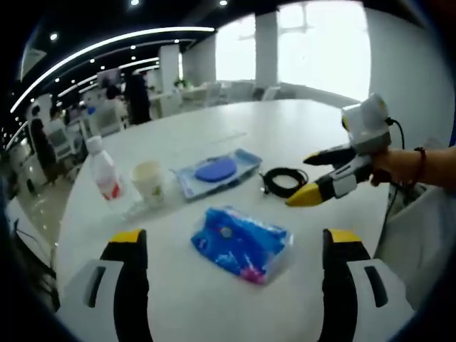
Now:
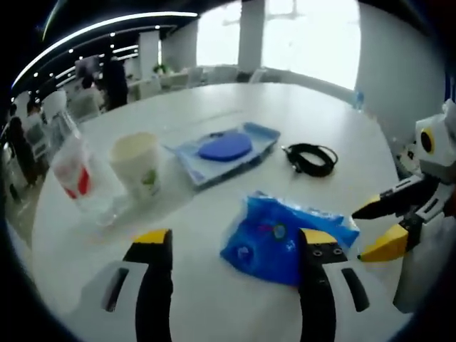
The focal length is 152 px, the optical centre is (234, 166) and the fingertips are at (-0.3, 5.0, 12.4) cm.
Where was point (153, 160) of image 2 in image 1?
[159, 180]
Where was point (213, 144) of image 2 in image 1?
[206, 168]
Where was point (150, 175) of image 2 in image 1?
[157, 190]
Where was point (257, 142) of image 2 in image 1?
[242, 167]
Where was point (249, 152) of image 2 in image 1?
[231, 176]
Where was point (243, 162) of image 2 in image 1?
[223, 184]
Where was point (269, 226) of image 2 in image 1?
[221, 229]
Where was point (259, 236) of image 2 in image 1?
[214, 234]
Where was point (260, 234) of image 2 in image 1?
[215, 233]
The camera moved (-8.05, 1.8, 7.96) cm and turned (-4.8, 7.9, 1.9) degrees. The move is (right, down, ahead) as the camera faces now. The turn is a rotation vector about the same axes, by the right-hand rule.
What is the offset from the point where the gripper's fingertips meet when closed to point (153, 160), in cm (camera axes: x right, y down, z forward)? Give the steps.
In image 1: (159, 180)
Lens distortion: too large to triangulate
Estimated depth ≈ 16.0 cm
Right of the camera ≈ -9.4 cm
Down from the camera ≈ -0.7 cm
From the fingertips = (right, down, depth) - fingertips = (-9.4, -0.7, 16.0) - (-0.3, 5.0, 12.4) = (-9.1, -5.7, 3.6) cm
Between the fingers? no
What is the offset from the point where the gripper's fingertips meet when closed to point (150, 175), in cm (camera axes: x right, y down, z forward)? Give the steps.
In image 1: (157, 190)
Lens distortion: too large to triangulate
Estimated depth ≈ 16.0 cm
Right of the camera ≈ -9.9 cm
Down from the camera ≈ 1.0 cm
From the fingertips = (right, down, depth) - fingertips = (-9.9, 1.0, 16.0) - (-0.3, 5.0, 12.4) = (-9.6, -4.0, 3.6) cm
Between the fingers? no
